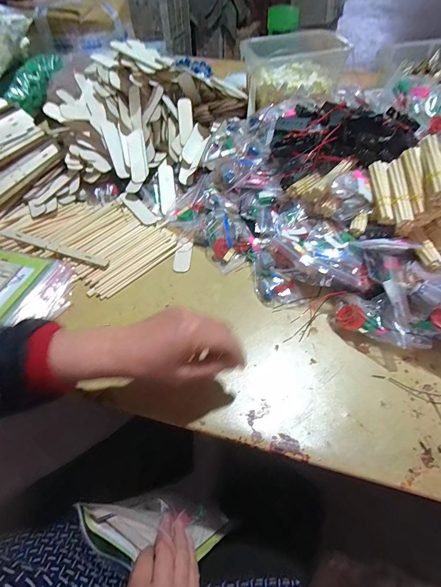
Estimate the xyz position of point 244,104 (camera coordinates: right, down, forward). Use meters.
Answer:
(0.054, -0.423, 0.675)

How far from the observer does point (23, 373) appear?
0.857ft

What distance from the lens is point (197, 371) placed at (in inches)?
11.47

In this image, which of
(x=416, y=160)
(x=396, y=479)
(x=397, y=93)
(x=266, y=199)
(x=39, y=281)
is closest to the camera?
(x=396, y=479)

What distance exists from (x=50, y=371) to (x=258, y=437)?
220mm

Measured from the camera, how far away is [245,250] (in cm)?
48.7

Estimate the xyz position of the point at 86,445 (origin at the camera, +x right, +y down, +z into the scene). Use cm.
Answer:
(-23.5, 26.6, 52.7)

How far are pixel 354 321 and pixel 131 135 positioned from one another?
20.60 inches

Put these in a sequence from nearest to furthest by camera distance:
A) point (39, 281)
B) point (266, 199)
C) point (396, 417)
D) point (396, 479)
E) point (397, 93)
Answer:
1. point (396, 479)
2. point (396, 417)
3. point (39, 281)
4. point (266, 199)
5. point (397, 93)

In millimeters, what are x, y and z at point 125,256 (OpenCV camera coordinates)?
(-156, -61, 492)

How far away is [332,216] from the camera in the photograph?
42.3cm

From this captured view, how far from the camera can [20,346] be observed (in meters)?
0.266

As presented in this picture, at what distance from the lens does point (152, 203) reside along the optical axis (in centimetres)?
56.9

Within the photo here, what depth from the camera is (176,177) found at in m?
0.584

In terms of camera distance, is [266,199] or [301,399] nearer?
[301,399]

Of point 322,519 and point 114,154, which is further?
point 114,154

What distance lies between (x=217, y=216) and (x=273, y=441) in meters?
0.341

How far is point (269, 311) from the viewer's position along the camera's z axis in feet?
1.417

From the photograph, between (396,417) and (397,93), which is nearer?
(396,417)

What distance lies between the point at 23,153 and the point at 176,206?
0.299 metres

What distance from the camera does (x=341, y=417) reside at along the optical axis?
34.3 centimetres

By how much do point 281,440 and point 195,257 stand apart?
0.297 metres

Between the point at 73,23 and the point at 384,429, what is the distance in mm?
1130
